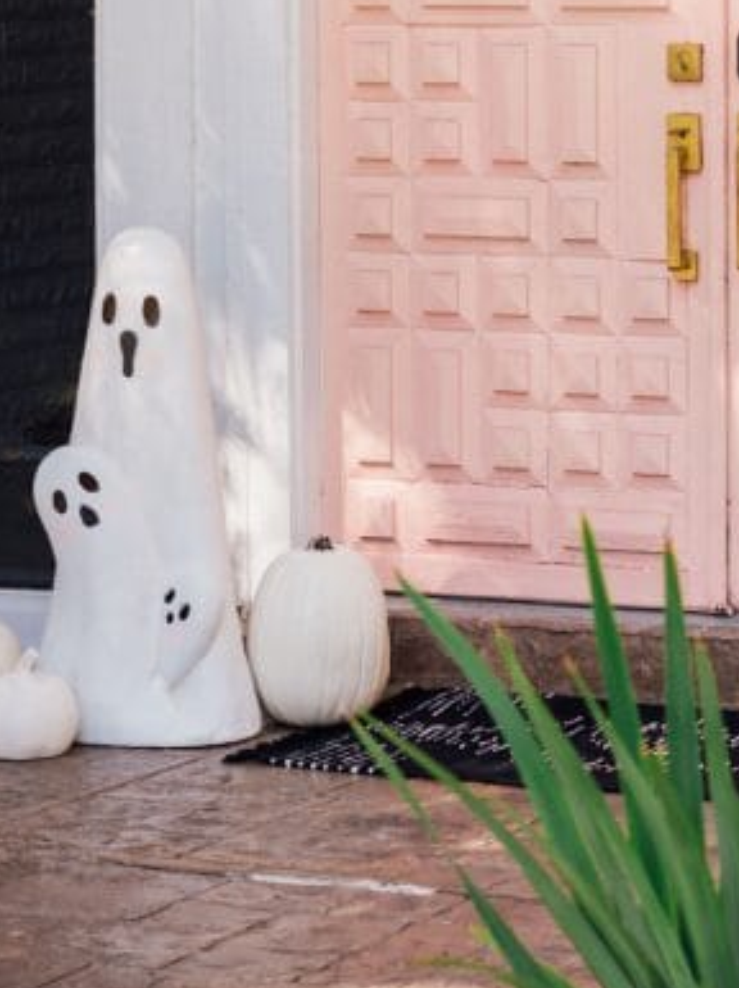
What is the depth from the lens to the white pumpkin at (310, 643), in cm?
638.3
